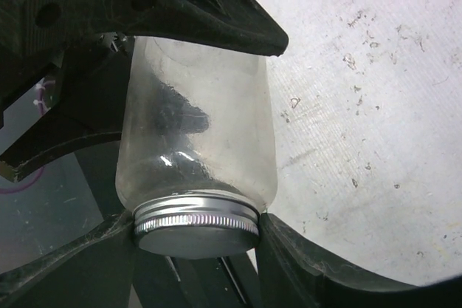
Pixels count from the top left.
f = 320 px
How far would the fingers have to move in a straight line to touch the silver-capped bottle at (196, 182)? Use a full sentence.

Measured from the fingertips, the silver-capped bottle is 1.2 inches away.

